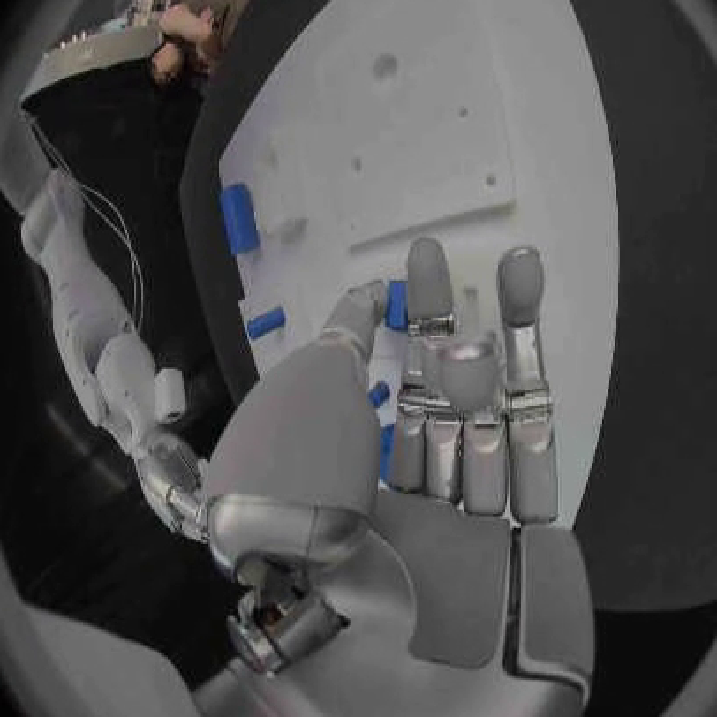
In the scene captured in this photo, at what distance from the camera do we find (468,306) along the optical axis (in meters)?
0.12

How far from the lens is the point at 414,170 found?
11.4cm

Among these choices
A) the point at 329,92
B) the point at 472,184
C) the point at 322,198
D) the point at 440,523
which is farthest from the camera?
the point at 322,198

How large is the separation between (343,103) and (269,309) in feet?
0.59

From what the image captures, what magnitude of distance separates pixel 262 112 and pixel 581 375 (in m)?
0.31

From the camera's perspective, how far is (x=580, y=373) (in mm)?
93

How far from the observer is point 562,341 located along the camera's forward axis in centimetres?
9.6

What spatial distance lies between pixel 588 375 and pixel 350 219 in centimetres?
16.5

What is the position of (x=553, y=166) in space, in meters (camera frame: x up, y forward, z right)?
(0.072, 0.074, 0.088)

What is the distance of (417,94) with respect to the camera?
96mm

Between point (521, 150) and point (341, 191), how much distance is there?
0.11m

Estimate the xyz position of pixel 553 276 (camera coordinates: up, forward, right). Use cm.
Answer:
(3.3, 9.0, 9.5)

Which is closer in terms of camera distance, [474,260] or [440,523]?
[440,523]

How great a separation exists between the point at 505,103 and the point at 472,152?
1.16 inches

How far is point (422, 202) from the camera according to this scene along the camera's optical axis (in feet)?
0.38

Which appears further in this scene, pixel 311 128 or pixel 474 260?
pixel 311 128

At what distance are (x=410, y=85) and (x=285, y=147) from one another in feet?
0.37

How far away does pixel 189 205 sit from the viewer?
1.424ft

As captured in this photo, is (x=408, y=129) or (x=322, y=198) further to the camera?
(x=322, y=198)

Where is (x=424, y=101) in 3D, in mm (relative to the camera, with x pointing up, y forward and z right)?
(109, 95, 32)

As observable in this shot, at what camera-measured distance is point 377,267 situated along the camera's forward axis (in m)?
0.16

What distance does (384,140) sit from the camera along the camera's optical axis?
118 mm

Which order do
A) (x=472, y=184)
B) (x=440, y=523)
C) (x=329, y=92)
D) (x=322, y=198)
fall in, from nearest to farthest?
(x=440, y=523) → (x=472, y=184) → (x=329, y=92) → (x=322, y=198)
